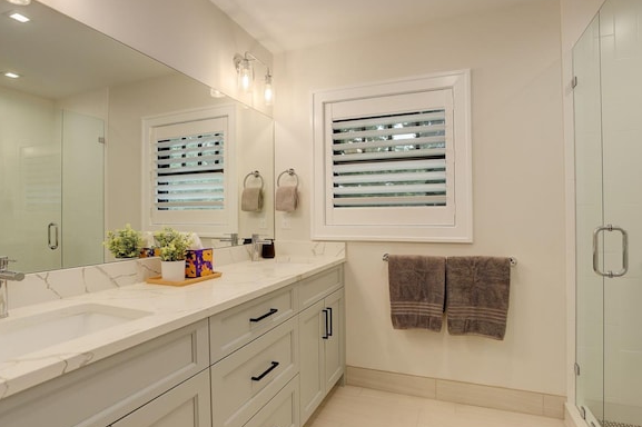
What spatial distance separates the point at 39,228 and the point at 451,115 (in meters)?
2.18

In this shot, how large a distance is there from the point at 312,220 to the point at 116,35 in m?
1.54

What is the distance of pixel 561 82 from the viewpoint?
2.03 metres

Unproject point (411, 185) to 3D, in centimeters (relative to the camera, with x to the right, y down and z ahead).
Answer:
(60, -19, 232)

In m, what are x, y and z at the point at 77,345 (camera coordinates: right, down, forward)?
(-0.57, 0.31, 0.83)

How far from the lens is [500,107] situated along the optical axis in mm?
2144

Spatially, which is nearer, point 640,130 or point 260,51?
point 640,130

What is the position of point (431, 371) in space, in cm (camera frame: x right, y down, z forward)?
(72, 104, 228)

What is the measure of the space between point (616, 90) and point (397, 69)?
1207 mm

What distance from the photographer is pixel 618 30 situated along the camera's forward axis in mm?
1681

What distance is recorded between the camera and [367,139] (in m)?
2.44

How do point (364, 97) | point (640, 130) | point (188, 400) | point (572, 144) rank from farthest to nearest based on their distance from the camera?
1. point (364, 97)
2. point (572, 144)
3. point (640, 130)
4. point (188, 400)

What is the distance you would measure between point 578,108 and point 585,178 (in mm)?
399

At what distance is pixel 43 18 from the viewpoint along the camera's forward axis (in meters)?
1.28

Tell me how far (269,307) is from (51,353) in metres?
0.86

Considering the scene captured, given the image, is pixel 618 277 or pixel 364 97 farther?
pixel 364 97

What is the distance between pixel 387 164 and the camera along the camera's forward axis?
2.36 m

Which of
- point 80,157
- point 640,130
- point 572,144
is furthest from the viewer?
point 572,144

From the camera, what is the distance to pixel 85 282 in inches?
54.9

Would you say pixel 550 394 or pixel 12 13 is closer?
pixel 12 13

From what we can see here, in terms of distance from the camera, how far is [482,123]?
2.18 meters

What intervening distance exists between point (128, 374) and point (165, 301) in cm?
36

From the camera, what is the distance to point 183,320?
1.05 meters
